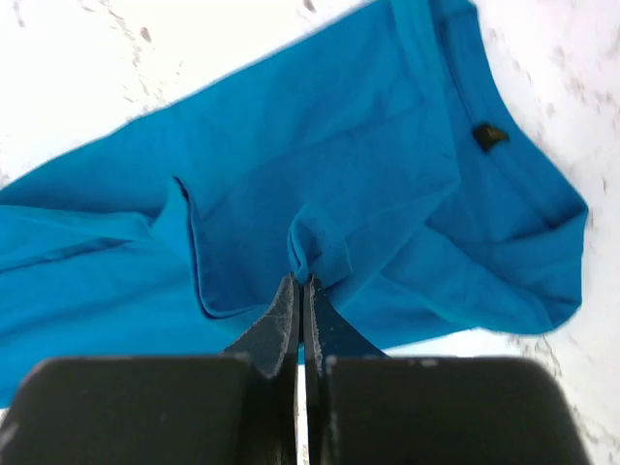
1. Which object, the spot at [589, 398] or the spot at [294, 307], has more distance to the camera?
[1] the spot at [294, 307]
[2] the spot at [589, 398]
[2]
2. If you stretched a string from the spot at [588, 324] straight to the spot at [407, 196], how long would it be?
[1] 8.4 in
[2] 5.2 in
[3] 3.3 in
[2]
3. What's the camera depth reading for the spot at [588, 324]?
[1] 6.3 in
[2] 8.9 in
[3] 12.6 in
[2]
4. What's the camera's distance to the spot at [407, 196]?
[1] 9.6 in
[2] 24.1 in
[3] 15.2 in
[1]
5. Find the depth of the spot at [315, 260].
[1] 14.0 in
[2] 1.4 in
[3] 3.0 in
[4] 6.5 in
[4]
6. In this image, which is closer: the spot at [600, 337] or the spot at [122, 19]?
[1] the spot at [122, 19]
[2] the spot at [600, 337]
[2]
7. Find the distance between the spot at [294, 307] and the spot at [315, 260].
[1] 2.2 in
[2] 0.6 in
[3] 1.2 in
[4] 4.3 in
[1]
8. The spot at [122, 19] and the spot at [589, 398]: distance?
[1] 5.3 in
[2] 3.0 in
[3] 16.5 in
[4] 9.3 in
[3]
